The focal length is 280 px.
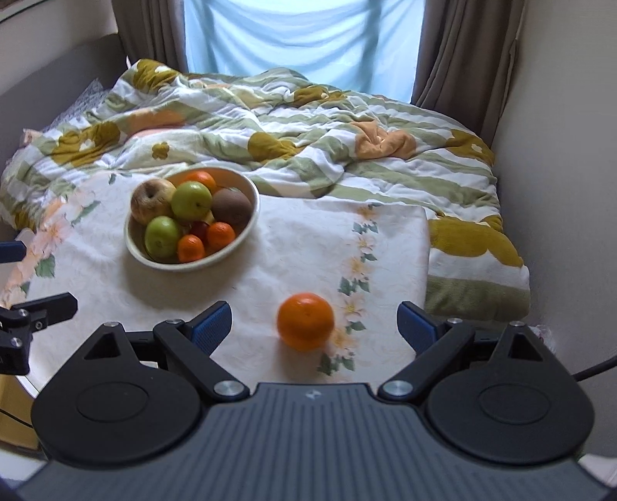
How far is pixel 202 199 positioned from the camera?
0.330 m

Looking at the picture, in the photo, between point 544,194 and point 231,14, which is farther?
point 231,14

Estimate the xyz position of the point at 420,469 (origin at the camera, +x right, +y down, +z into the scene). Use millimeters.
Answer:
(18, 38, 33)

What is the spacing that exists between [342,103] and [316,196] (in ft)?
1.685

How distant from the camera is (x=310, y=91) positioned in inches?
42.44

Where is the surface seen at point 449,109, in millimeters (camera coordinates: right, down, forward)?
(644, -598, 1147)

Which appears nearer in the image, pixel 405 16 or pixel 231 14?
pixel 405 16

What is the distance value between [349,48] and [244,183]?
3.975ft

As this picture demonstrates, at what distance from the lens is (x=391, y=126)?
969mm

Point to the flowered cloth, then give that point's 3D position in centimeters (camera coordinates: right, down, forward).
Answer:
(301, 239), at (-1.4, 0.3, 37.1)

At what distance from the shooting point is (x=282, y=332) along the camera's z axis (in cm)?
26.4

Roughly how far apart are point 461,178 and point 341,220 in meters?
0.544

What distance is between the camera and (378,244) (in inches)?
14.65

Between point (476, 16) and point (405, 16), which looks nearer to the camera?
point (476, 16)

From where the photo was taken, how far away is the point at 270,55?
1.307 meters

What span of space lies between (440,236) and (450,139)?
555 mm

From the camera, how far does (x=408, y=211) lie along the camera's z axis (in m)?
0.397

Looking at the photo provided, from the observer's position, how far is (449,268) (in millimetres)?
481
